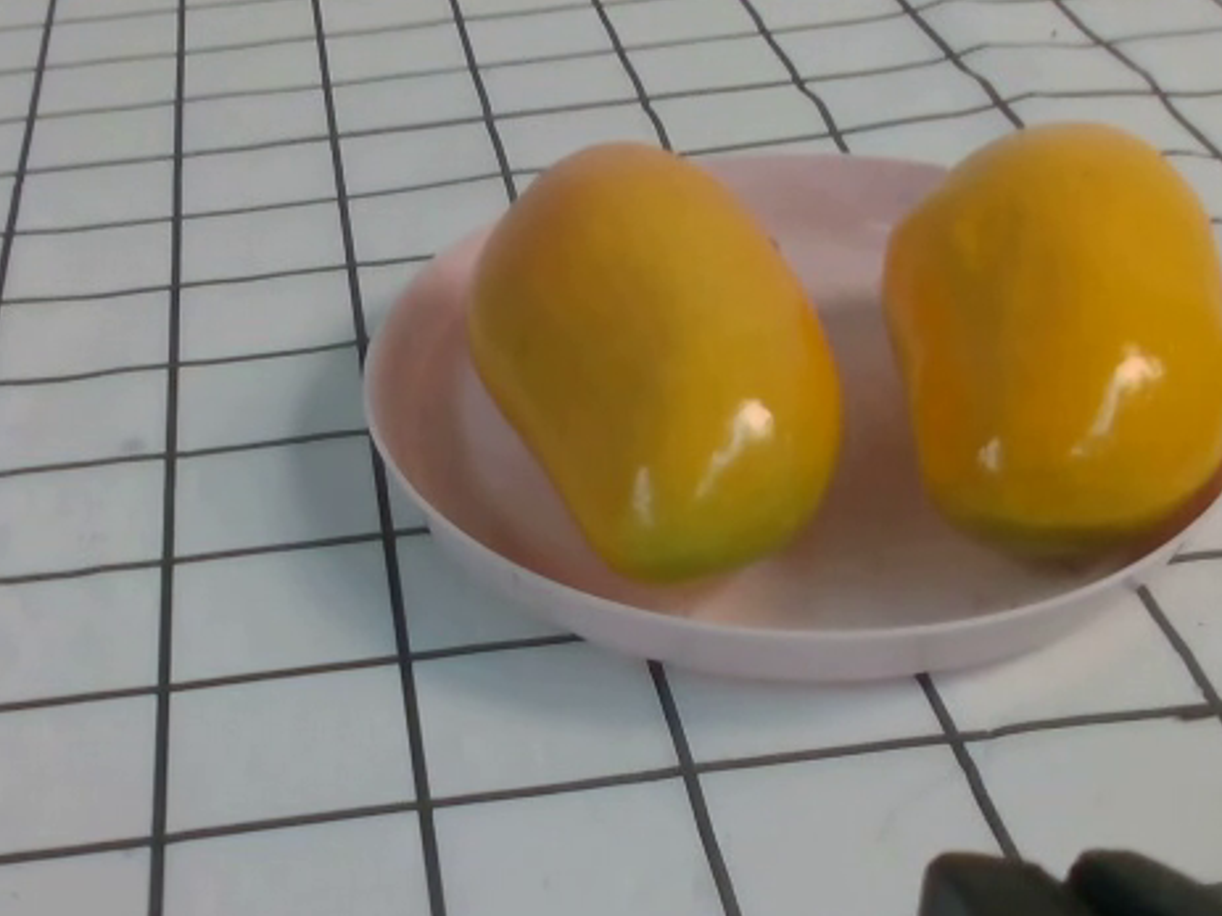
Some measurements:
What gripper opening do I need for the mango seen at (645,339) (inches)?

2.4 in

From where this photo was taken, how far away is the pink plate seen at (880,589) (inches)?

12.2 in

